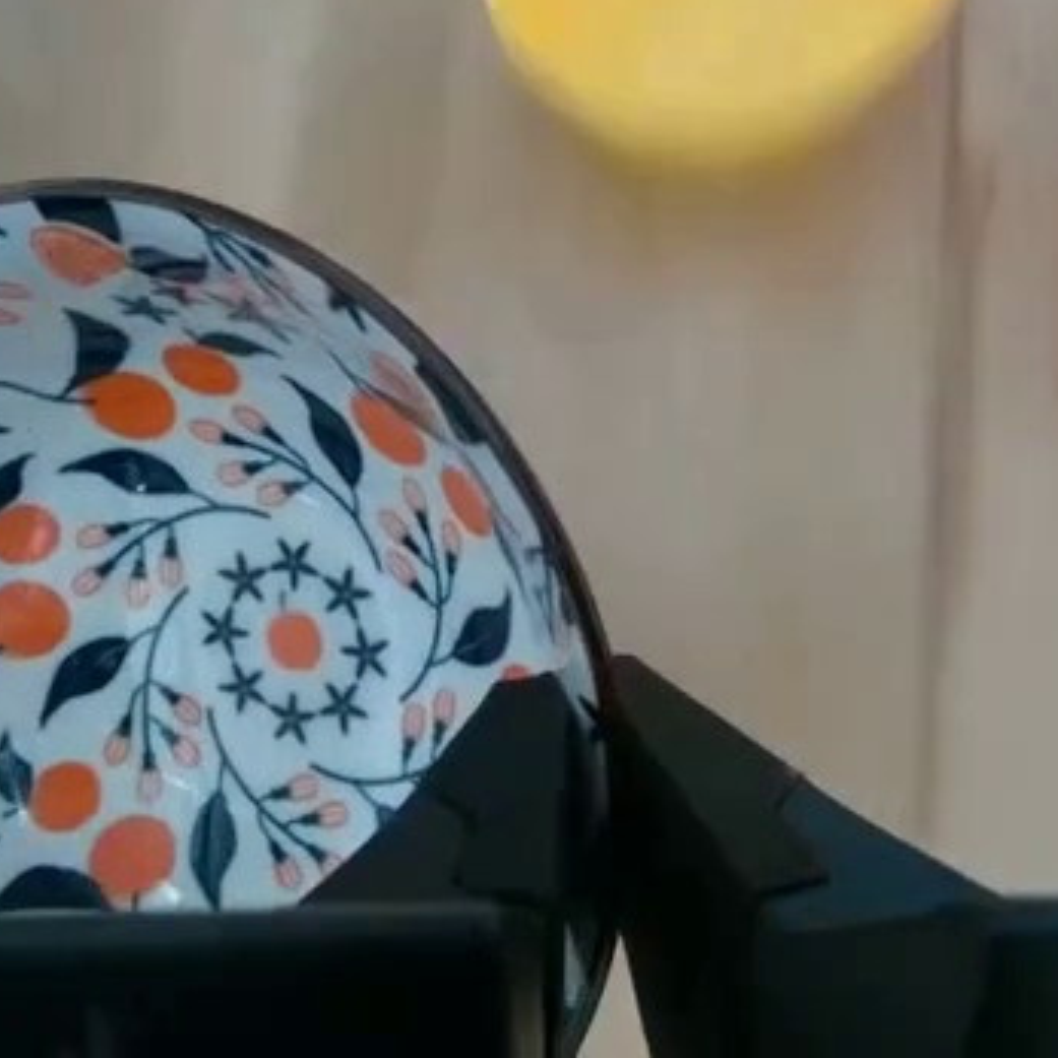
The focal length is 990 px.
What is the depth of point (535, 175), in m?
0.289
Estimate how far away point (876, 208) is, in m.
0.268
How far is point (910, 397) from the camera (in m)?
0.259
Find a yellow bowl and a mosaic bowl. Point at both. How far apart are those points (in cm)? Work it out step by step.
Yellow bowl: pixel (705, 56), depth ≈ 27.8 cm
Mosaic bowl: pixel (138, 571), depth ≈ 16.4 cm
Difference in the image plane ≈ 18.5 cm
Depth difference = 27.8 - 16.4 = 11.4 cm
Straight-line distance = √(difference in the image plane² + depth difference²) = √(18.5² + 11.4²) = 21.7 cm
